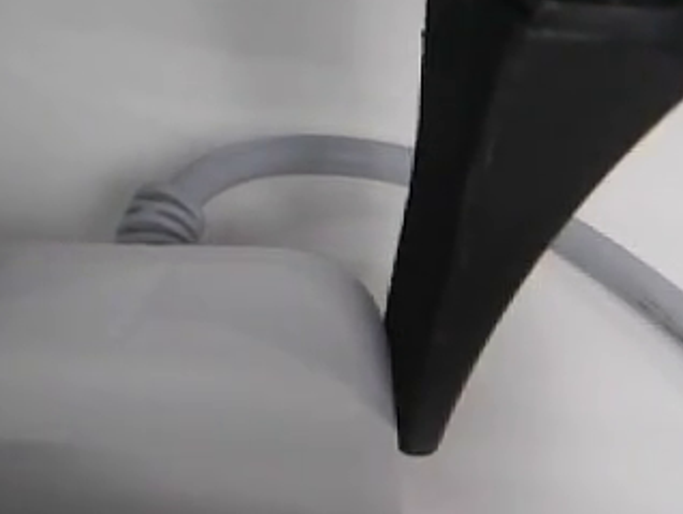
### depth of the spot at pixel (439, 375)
14.3cm

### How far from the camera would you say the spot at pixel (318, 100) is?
20.4cm

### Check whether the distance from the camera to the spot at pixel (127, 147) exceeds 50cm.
no

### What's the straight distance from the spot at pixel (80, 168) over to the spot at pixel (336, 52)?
5.5cm

